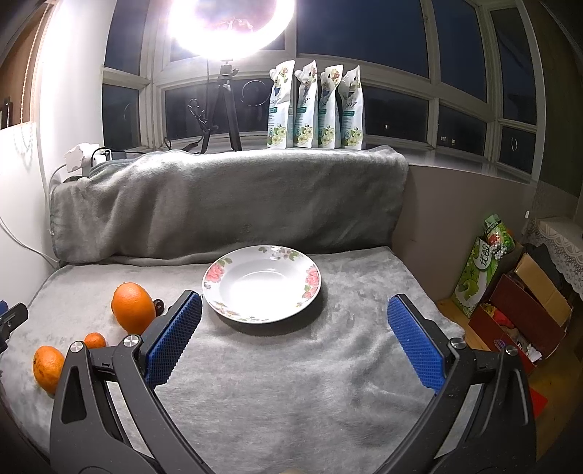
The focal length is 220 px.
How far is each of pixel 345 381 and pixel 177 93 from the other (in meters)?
1.291

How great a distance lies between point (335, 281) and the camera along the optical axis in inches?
14.13

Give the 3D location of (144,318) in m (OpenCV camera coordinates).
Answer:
(-0.195, 0.116, 0.231)

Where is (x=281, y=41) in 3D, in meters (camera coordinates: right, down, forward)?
(-0.055, -0.925, 0.810)

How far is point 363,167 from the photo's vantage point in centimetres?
37.9

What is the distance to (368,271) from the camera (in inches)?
14.88

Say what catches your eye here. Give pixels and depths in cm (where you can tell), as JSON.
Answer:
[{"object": "lit ring light", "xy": [229, 26]}, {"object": "white plate", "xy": [313, 276], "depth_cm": 33.5}, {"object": "grey blanket roll", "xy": [226, 197], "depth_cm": 36.7}]

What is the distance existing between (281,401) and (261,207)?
303 mm

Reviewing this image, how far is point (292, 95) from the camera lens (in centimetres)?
45.7

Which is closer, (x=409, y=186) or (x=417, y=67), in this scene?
(x=409, y=186)

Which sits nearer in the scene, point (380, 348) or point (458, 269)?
point (380, 348)

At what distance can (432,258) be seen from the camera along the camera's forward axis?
0.522 metres

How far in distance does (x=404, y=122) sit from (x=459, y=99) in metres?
0.516

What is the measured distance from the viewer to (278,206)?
39.2cm

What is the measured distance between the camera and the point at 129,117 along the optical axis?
768 millimetres

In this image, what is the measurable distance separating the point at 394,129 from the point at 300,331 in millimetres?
1248

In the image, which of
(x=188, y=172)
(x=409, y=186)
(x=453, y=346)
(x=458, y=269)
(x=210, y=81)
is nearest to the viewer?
(x=453, y=346)

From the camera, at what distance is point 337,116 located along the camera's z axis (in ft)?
1.618
